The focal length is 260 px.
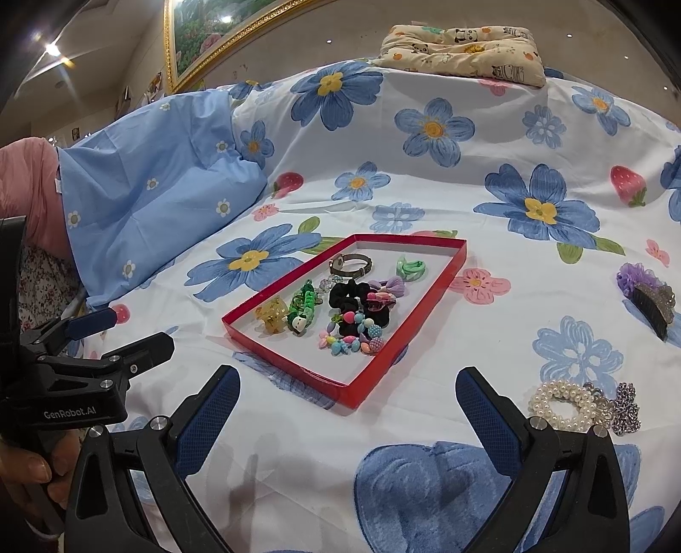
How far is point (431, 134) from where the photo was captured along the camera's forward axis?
19.44 inches

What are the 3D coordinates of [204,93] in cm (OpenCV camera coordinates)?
(-57.8, -80.7, 71.8)

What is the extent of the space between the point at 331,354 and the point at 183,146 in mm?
909

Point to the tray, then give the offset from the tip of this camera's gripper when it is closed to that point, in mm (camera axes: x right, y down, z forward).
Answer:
(340,393), offset (-5, 38, 54)

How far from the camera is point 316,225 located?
564mm

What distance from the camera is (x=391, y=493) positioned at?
107 millimetres

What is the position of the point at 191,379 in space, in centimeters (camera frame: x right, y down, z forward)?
(-13.6, 7.6, 19.2)

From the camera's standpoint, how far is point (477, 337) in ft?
0.75

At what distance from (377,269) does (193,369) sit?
0.28 m

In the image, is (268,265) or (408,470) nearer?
(408,470)

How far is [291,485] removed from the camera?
12.1 centimetres

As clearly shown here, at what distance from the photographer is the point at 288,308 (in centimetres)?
31.9

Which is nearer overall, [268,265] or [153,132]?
[268,265]

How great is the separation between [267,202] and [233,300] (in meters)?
0.46

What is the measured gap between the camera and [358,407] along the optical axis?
0.620 feet

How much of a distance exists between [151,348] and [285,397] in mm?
103

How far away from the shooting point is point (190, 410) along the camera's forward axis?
71 millimetres

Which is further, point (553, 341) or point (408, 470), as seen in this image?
point (553, 341)
